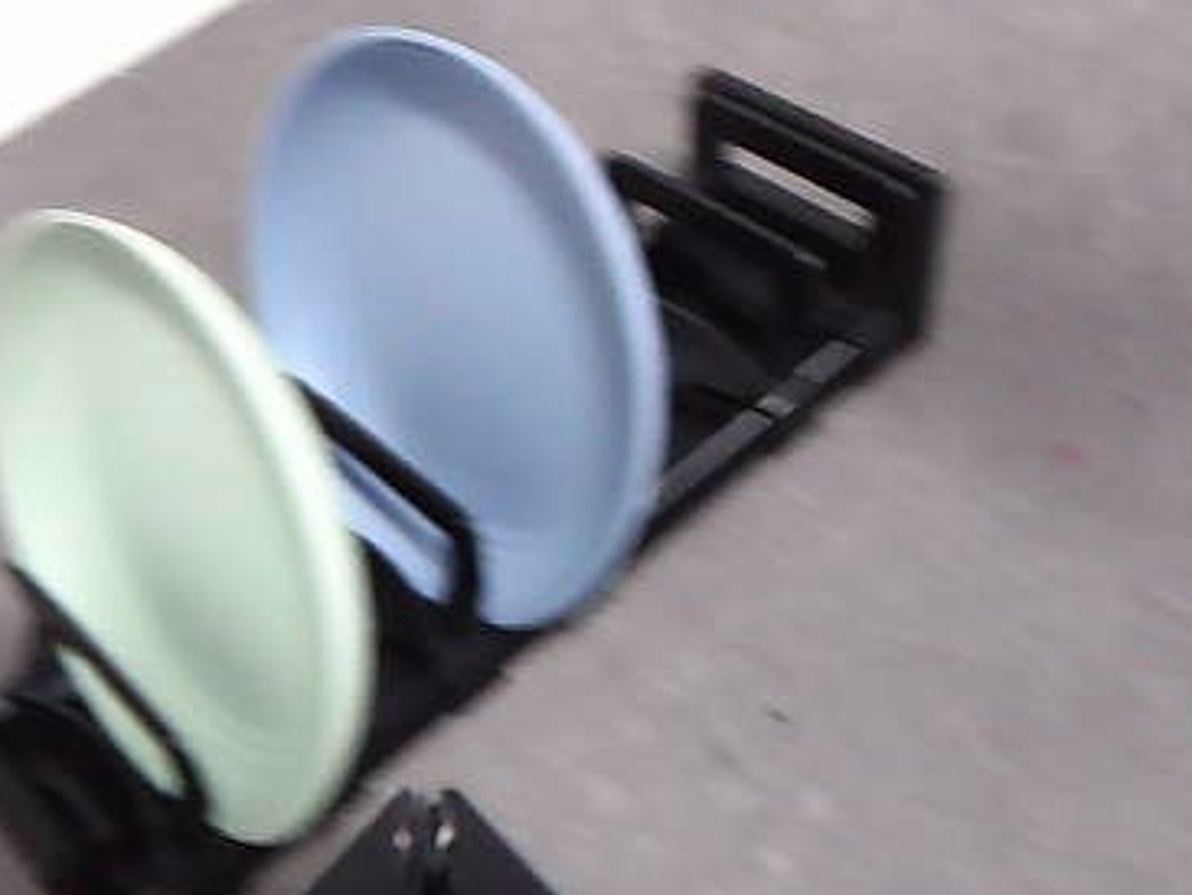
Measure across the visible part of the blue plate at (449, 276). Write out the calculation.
Real size ≈ 19.2 cm
Edge pixels: (293, 80), (644, 518)
Apparent size = sqrt((644 - 293)^2 + (518 - 80)^2) = 561 px
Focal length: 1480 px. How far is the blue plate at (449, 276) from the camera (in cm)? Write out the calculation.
Distance = focal length * real size / apparent size = 1480 * 19.2 / 561 = 50.7 cm
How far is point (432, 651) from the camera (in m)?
0.508
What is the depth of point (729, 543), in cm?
54.5
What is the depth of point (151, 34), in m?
0.810
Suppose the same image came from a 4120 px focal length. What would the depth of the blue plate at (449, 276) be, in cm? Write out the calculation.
Distance = focal length * real size / apparent size = 4120 * 19.2 / 561 = 141.0 cm
